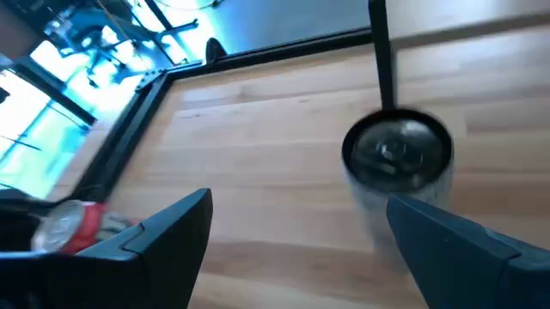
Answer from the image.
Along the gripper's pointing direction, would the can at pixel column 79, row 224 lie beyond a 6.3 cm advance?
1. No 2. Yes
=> 2. Yes
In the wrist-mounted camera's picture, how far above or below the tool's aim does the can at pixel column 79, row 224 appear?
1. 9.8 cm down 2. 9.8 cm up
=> 1. 9.8 cm down
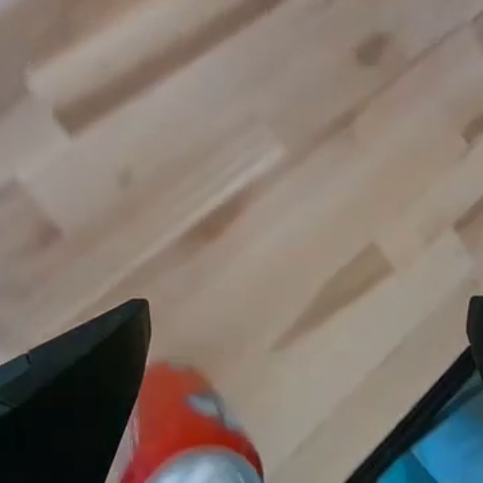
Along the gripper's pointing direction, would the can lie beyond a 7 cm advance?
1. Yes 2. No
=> 2. No
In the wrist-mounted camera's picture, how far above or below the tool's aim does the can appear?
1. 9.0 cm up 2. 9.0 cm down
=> 2. 9.0 cm down
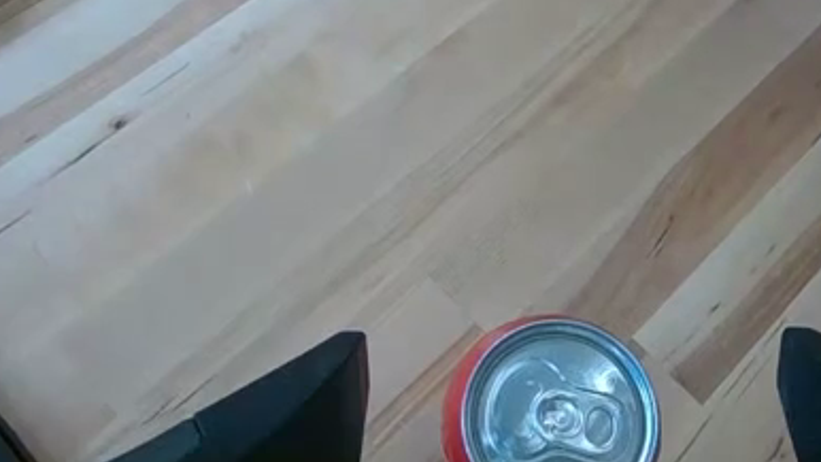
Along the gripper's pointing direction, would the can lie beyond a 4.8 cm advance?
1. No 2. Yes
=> 2. Yes
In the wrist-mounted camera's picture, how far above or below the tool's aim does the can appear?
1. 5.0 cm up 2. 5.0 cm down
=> 2. 5.0 cm down
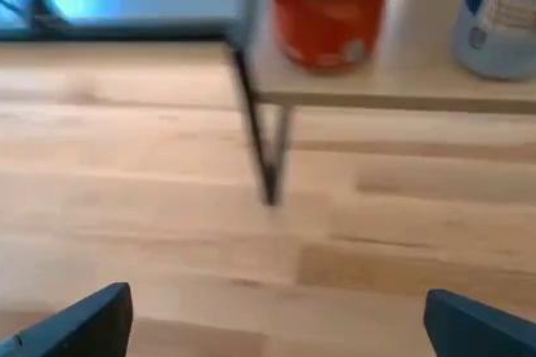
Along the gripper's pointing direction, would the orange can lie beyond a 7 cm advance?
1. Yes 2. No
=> 1. Yes
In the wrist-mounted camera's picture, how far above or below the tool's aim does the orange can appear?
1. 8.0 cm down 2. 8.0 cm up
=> 2. 8.0 cm up
